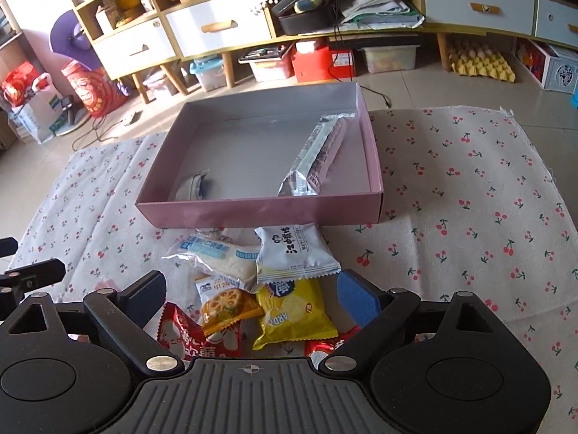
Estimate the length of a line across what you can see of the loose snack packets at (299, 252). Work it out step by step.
Real size ≈ 5.9 cm
Edges: (256, 256), (329, 251)
Size in the image = √((329 - 256)² + (256 - 251)²) = 73 px
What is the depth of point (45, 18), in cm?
123.8
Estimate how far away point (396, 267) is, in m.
0.245
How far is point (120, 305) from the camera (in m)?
0.089
